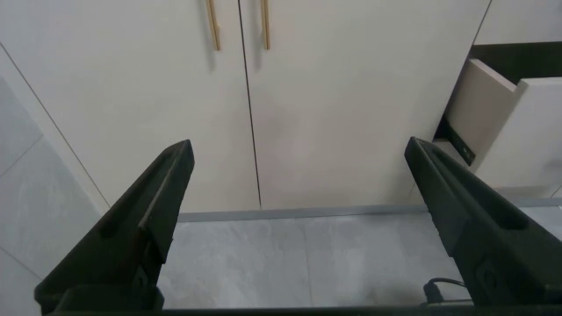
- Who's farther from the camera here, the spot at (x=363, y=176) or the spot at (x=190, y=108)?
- the spot at (x=363, y=176)
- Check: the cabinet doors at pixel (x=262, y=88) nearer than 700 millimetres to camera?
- yes
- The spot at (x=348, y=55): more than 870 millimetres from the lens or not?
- no
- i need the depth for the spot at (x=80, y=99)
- ~519 millimetres
